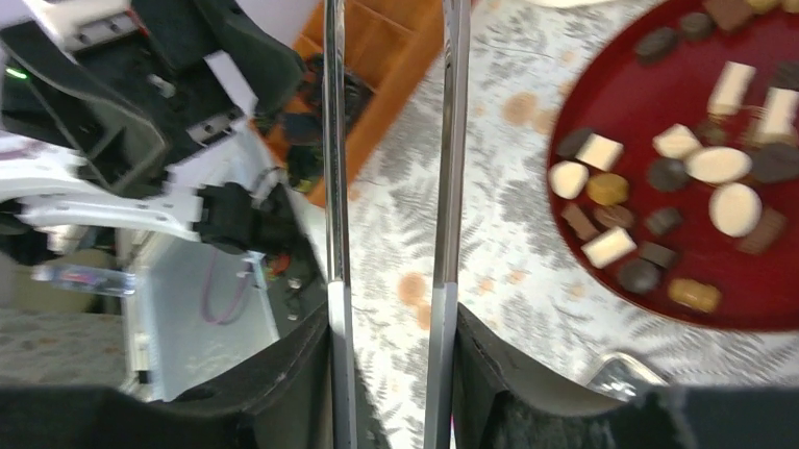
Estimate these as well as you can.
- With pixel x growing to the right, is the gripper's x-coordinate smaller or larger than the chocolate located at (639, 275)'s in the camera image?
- smaller
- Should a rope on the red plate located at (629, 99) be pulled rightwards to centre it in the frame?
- no
